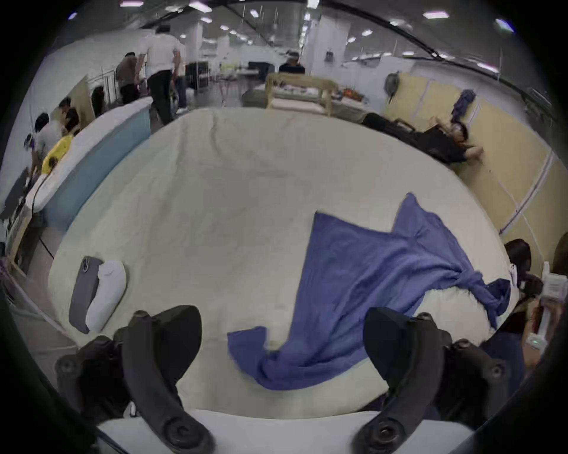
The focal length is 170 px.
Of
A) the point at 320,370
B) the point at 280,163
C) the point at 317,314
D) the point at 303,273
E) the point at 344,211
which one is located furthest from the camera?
the point at 280,163

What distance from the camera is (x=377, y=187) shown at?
43.5 centimetres

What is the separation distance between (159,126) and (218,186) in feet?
9.90

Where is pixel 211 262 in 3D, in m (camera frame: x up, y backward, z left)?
(-0.055, -0.245, 0.114)

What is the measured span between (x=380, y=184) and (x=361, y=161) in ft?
0.41

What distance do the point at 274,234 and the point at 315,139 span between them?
470mm

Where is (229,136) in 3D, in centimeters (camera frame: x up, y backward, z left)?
(32.2, -52.0, 19.4)

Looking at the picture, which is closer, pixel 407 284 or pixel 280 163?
pixel 407 284

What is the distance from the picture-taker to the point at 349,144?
23.87 inches

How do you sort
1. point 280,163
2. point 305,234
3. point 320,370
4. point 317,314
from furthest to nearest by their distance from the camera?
point 280,163, point 305,234, point 317,314, point 320,370

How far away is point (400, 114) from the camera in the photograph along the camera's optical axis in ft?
6.26

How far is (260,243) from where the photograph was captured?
0.28 m

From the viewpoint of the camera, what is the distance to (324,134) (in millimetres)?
642

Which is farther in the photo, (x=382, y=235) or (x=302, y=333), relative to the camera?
(x=382, y=235)

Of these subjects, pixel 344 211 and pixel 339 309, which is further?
pixel 344 211

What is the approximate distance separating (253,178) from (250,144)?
195mm

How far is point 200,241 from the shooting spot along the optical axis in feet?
0.87

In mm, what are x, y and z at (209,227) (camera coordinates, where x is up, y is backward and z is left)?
(1, -283, 135)

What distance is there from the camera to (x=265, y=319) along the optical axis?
0.680 ft

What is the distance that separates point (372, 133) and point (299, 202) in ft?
2.86

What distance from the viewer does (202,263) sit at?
24.2 cm

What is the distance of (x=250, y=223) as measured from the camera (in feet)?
0.98

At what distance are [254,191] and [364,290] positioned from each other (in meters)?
0.29
